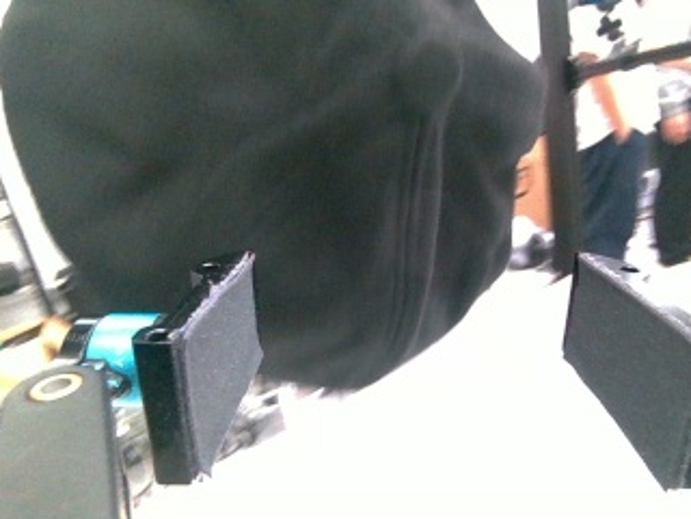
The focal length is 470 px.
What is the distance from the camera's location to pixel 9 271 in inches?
102.70

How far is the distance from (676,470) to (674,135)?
99.76 inches

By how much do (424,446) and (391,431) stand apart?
0.043m

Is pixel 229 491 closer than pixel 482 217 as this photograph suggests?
No

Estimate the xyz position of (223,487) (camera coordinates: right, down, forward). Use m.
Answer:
(-0.117, 0.219, 0.455)

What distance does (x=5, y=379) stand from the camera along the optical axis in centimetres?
208.5

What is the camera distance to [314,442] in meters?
0.493

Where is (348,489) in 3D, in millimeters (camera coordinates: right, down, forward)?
(3, 205, 417)

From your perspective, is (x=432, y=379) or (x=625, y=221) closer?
(x=432, y=379)

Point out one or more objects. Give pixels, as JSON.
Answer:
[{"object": "hat", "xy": [277, 171]}]

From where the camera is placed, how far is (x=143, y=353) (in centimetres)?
7.0

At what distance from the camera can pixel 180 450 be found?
73mm

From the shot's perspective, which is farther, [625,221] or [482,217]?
[625,221]

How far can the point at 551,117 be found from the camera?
1390 millimetres

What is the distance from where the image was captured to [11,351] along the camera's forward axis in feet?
7.196

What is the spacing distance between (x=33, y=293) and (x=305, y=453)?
2859mm

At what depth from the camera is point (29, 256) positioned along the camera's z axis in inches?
108.28

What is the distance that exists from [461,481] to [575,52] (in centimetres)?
133.9
